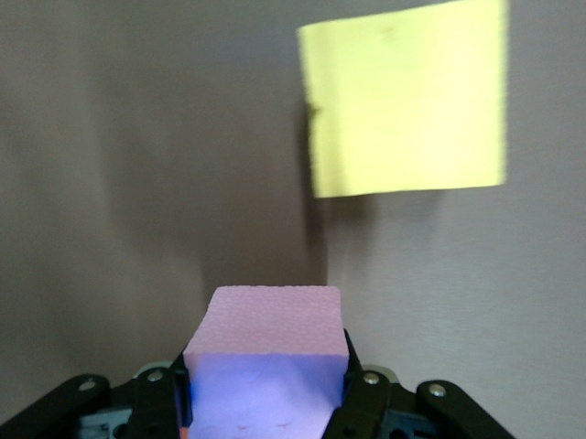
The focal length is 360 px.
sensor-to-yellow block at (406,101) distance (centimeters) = 11.4
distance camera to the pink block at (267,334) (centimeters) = 12.9
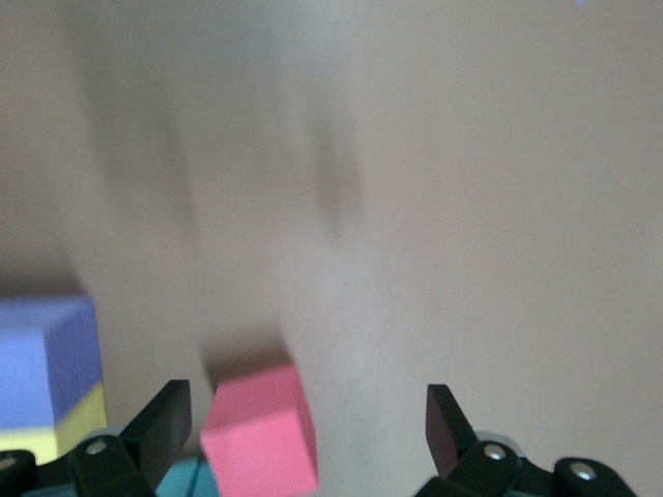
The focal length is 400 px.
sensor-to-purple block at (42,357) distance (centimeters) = 22.2
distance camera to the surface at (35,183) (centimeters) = 25.6
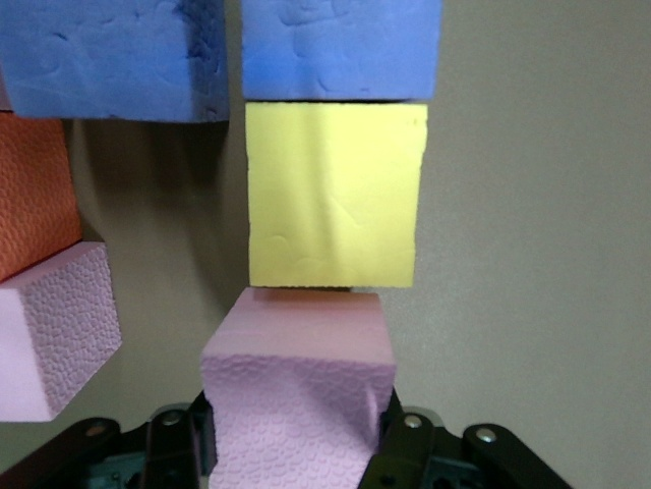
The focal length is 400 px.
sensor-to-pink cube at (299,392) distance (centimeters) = 12.3
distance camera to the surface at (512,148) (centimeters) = 18.7
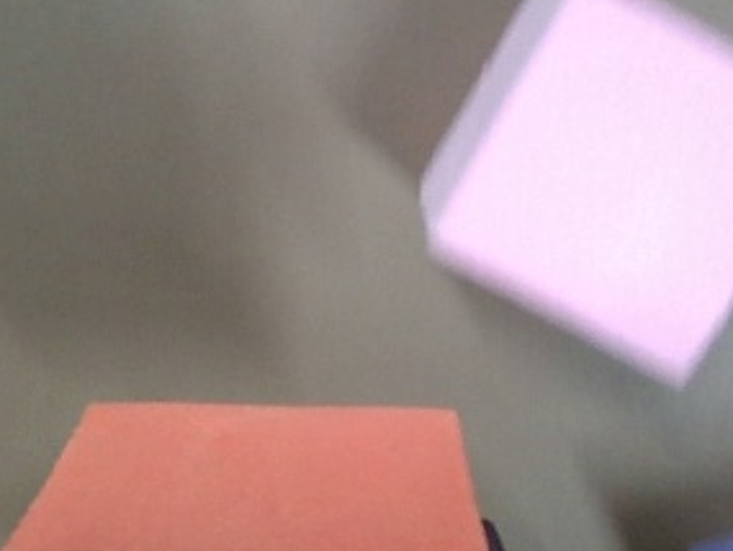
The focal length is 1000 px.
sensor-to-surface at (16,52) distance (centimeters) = 25.6
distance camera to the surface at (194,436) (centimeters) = 15.8
